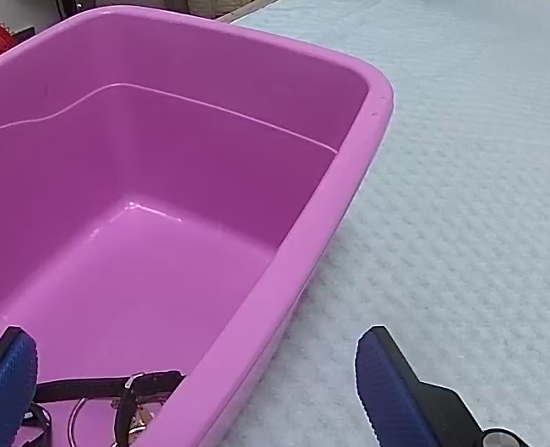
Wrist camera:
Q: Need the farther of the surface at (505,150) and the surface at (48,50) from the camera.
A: The surface at (505,150).
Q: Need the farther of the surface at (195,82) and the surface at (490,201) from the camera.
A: The surface at (490,201).
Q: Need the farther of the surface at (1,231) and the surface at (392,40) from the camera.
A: The surface at (392,40).
